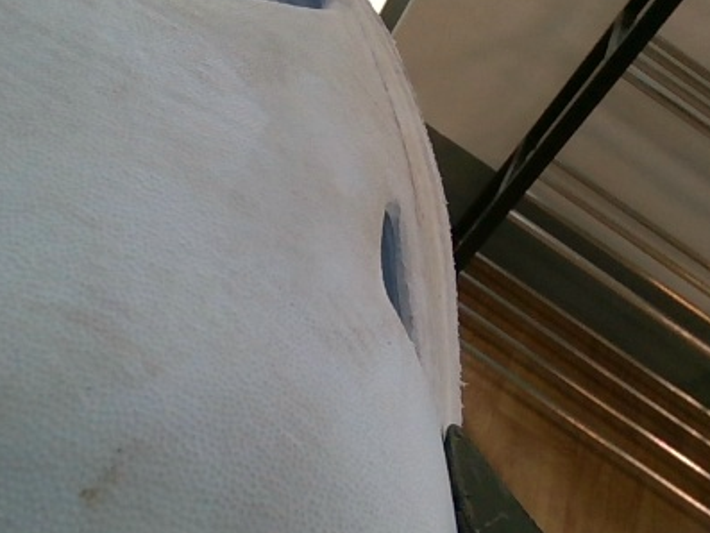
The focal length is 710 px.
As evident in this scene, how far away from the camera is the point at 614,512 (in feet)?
2.457

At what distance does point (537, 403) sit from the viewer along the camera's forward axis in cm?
79.6

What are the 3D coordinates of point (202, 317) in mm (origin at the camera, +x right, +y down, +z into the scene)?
(-13, 4, 60)

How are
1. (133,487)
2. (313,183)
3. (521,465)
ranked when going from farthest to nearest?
(521,465), (313,183), (133,487)

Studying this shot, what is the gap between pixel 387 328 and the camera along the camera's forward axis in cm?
7.5

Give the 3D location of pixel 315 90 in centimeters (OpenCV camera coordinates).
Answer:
(-0.5, -2.1, 8.6)

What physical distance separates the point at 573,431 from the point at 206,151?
79.3 centimetres

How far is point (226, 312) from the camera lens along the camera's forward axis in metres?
0.061

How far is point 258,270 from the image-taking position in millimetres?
65

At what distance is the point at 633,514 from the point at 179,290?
2.662 ft

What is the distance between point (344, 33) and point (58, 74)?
1.78 inches

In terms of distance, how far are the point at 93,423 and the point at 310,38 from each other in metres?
0.057

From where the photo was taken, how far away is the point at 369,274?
0.077m

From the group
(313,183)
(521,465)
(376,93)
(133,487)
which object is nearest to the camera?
(133,487)

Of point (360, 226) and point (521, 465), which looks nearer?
point (360, 226)

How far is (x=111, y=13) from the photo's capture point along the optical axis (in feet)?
0.238

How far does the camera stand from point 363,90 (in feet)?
0.319

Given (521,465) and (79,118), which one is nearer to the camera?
(79,118)

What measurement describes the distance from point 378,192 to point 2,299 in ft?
0.149

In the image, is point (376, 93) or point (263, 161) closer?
point (263, 161)

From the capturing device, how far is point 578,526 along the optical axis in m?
0.717

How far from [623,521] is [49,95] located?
803mm

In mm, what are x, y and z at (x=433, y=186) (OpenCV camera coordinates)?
(12, -13, 113)
